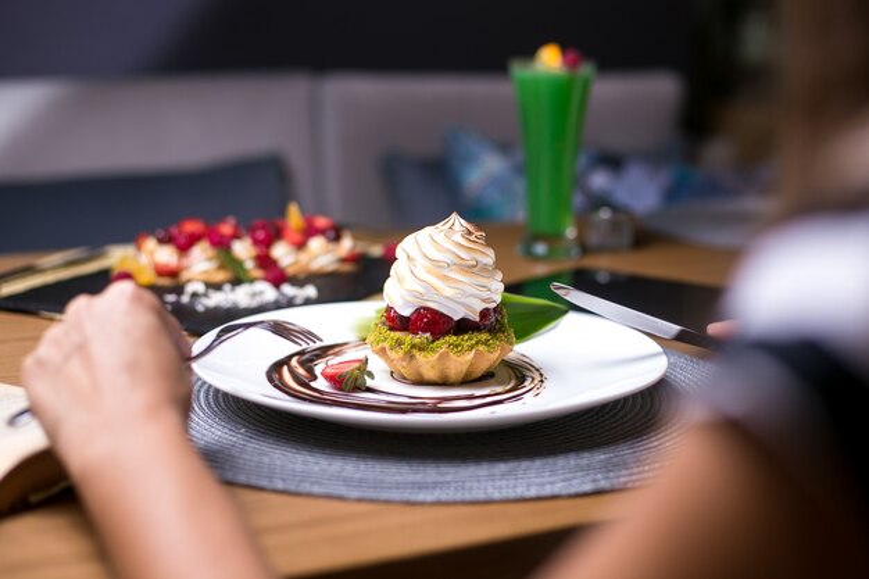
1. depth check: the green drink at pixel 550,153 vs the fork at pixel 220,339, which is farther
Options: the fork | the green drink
the green drink
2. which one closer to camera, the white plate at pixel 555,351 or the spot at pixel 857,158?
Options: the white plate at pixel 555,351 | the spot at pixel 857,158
the spot at pixel 857,158
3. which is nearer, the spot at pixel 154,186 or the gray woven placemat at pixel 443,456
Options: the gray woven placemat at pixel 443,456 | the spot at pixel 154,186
the gray woven placemat at pixel 443,456
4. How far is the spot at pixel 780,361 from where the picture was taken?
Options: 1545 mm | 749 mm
749 mm
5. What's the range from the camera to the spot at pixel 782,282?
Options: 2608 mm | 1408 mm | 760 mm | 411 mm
760 mm
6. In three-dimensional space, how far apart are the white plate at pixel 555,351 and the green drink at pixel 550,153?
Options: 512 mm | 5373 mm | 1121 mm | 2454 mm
512 mm
